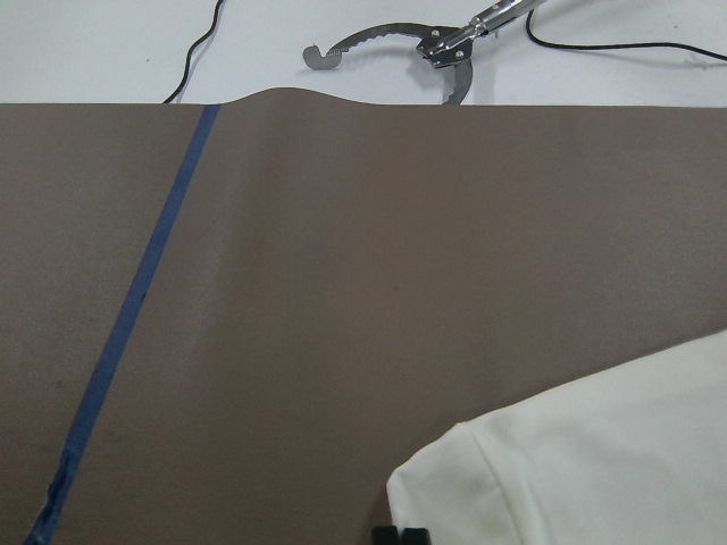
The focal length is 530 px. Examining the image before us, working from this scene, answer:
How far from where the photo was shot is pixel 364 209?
0.843 feet

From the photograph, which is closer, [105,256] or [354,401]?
[354,401]

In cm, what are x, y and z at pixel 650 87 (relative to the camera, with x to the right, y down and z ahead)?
(22.7, -14.9, 41.8)

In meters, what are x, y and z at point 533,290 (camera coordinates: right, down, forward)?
(0.072, 0.006, 0.224)

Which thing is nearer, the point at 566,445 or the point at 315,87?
the point at 566,445

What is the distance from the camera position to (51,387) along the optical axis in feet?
0.74

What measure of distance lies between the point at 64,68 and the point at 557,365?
554 mm

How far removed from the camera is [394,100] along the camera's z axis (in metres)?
0.45

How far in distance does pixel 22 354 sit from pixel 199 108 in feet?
0.54

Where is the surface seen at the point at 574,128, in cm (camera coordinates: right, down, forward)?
(10.6, -7.4, 26.8)

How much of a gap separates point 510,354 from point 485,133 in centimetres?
12.3

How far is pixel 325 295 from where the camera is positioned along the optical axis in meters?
0.23

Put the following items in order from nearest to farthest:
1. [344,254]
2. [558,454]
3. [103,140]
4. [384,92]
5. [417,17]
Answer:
[558,454], [344,254], [103,140], [384,92], [417,17]

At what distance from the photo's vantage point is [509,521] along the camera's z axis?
0.583 feet

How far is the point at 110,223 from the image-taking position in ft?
0.89

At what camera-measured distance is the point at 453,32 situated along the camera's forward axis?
17.50 inches

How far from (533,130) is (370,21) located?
0.988 ft

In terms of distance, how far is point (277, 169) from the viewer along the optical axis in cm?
27.7

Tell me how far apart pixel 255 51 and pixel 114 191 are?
0.28 metres

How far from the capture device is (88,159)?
0.30m

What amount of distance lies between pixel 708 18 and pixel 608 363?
41.1cm

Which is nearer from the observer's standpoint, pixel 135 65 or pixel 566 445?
pixel 566 445

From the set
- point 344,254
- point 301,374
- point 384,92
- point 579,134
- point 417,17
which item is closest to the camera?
point 301,374
